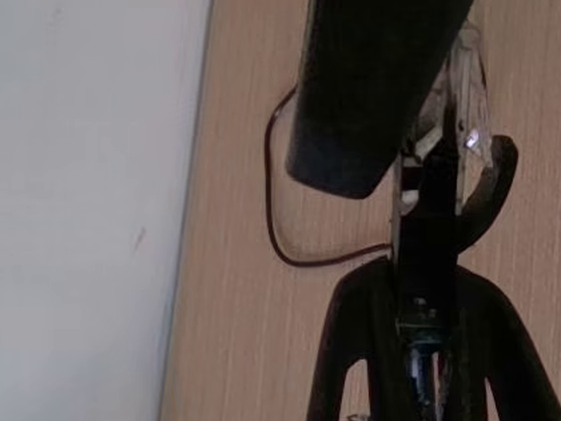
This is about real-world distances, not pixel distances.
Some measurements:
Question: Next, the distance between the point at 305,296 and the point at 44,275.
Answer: around 0.159 metres

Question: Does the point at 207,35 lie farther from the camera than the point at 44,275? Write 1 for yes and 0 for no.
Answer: 1

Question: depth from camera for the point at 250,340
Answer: around 0.542 metres

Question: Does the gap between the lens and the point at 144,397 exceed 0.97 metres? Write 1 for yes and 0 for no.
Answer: 0

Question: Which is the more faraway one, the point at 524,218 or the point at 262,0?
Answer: the point at 262,0

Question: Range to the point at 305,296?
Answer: around 0.524 metres

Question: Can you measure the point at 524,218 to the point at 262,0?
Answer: around 0.277 metres

